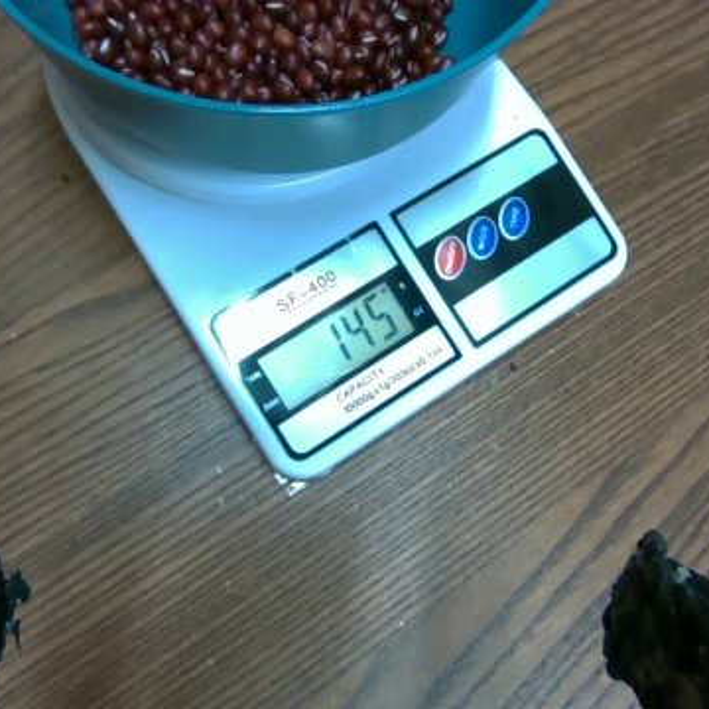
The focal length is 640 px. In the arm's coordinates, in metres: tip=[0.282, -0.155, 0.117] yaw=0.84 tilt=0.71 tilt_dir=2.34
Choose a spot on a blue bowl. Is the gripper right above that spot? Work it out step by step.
Blue bowl: pixel (245, 136)
Where the gripper would land: (298, 548)
Gap right in the image ≈ -0.017 m
Gap up in the image ≈ 0.099 m
Image right, in the arm's axes = (cos(yaw), sin(yaw)) = (cos(0.84), sin(0.84)) = (0.667, 0.745)
Image up, in the arm's axes = (-sin(yaw), cos(yaw)) = (-0.745, 0.667)
Move = gap right × image right + gap up × image up = -0.017 × (0.667, 0.745) + 0.099 × (-0.745, 0.667) = (-0.085, 0.053) m
Target = tip + move = (0.282, -0.155) + (-0.085, 0.053) = (0.197, -0.102) m
Length of the move = √((-0.085)² + 0.053²) = 0.100 m
Lined up (within 0.02 m)? 0.100 ≥ 0.02, so no
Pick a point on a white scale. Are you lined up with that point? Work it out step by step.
White scale: pixel (357, 276)
Where the gripper would land: (298, 548)
Gap right in the image ≈ 0.018 m
Gap up in the image ≈ 0.090 m
Image right, in the arm's axes = (cos(yaw), sin(yaw)) = (cos(0.84), sin(0.84)) = (0.667, 0.745)
Image up, in the arm's axes = (-sin(yaw), cos(yaw)) = (-0.745, 0.667)
Move = gap right × image right + gap up × image up = 0.018 × (0.667, 0.745) + 0.090 × (-0.745, 0.667) = (-0.055, 0.073) m
Target = tip + move = (0.282, -0.155) + (-0.055, 0.073) = (0.227, -0.082) m
Length of the move = √((-0.055)² + 0.073²) = 0.091 m
Lined up (within 0.02 m)? 0.091 ≥ 0.02, so no
